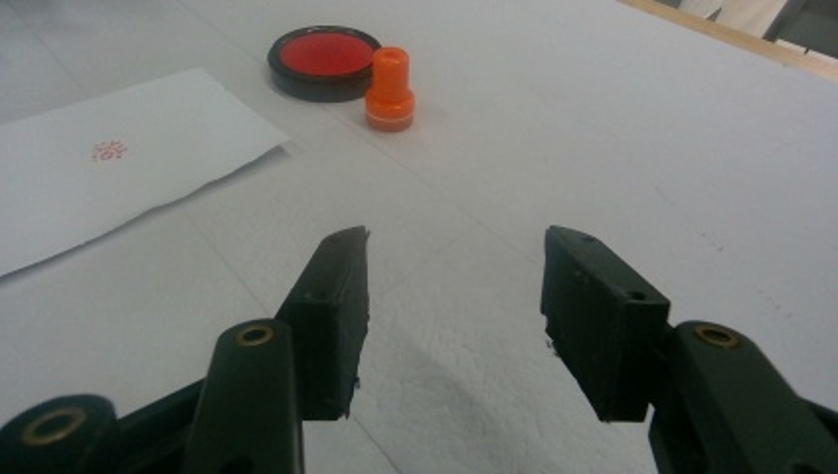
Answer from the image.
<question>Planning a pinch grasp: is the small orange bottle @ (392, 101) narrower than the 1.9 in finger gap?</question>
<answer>yes</answer>
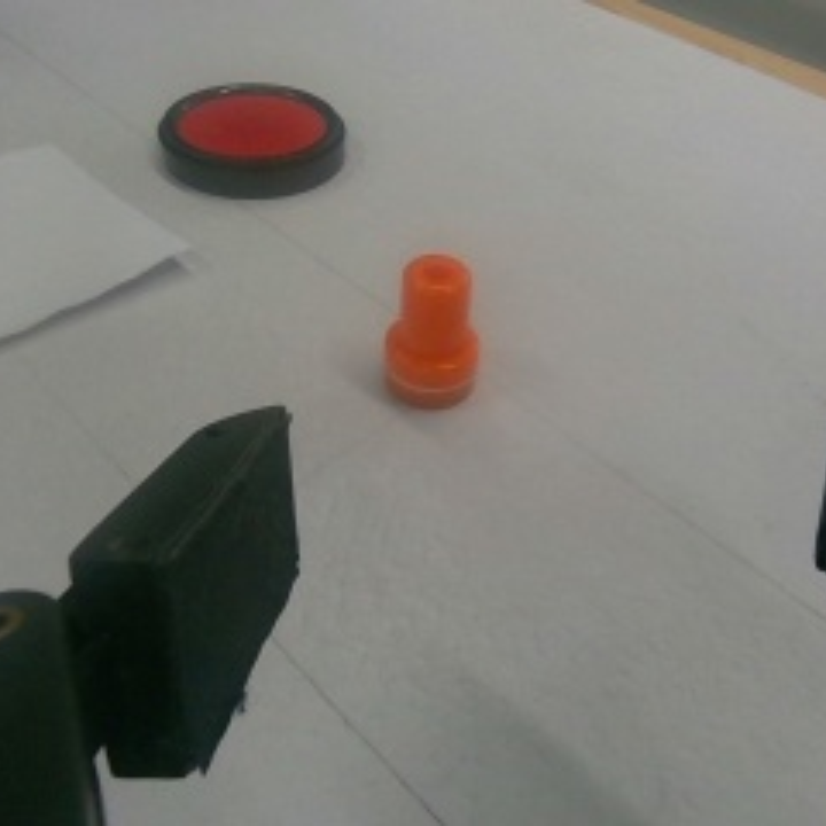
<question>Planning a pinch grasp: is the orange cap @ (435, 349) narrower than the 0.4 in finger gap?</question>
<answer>no</answer>
